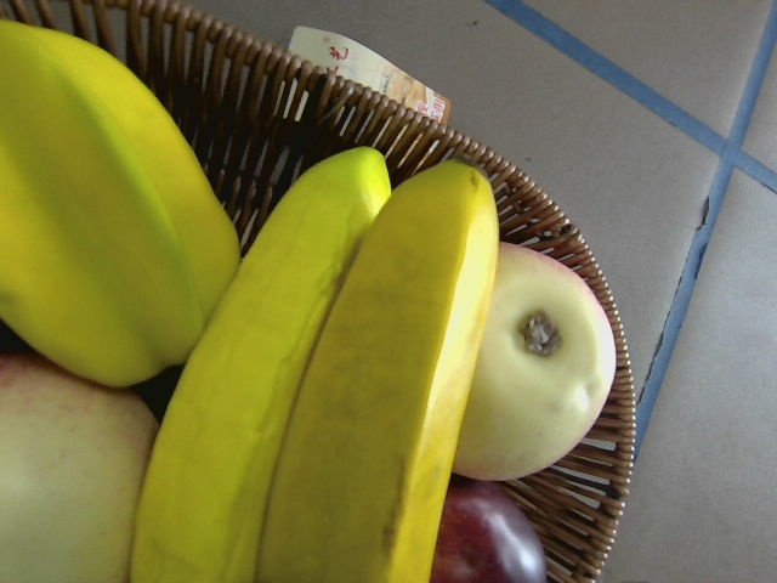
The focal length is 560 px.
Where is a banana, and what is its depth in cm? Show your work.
Position in the image: (366, 460)
Opposite edges: (311, 361), (466, 395)
Apparent size = √((466 − 311)² + (395 − 361)²) = 159 px
Physical size ≈ 3.4 cm
Distance from the camera = focal length × physical size / apparent size = 560 × 3.4 / 159 = 12.0 cm
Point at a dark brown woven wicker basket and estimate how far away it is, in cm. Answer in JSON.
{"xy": [260, 114], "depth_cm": 18.5}
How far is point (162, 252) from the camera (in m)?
0.137
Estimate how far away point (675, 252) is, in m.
0.285
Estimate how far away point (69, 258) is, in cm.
13.4
